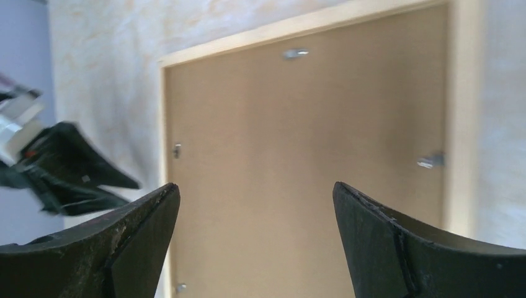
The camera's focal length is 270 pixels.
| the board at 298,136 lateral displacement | Right: 38 mm. |
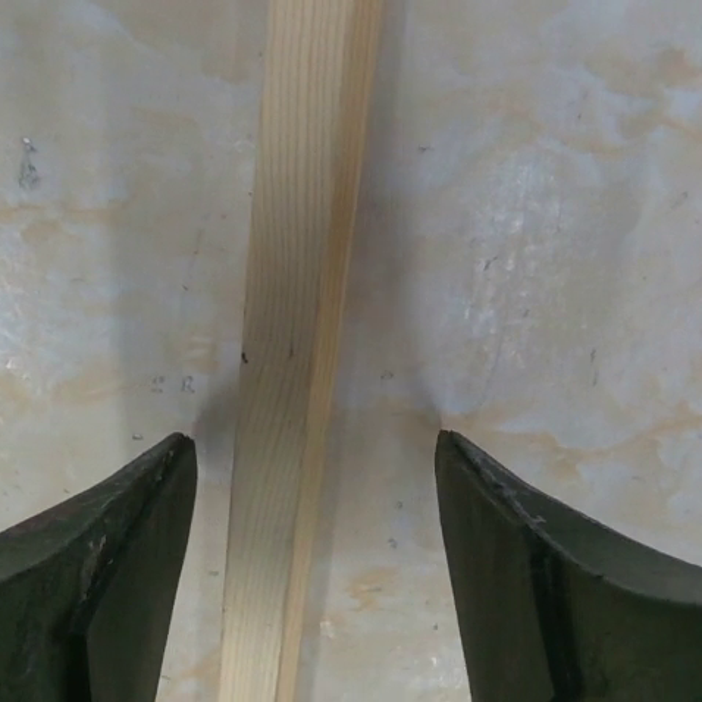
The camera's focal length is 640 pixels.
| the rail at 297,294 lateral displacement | Left: 4 mm. |
